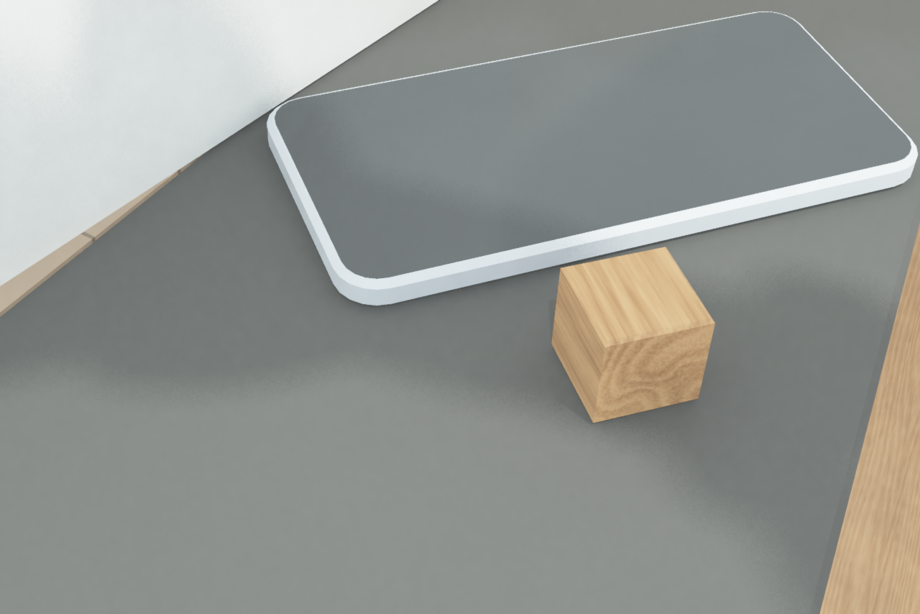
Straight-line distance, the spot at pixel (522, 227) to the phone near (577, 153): 33 mm.
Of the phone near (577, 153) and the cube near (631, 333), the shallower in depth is the cube.
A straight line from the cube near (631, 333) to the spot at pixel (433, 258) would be 60 mm long.
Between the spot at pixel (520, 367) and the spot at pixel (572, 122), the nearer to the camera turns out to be the spot at pixel (520, 367).
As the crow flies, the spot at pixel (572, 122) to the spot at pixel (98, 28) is 124 mm.
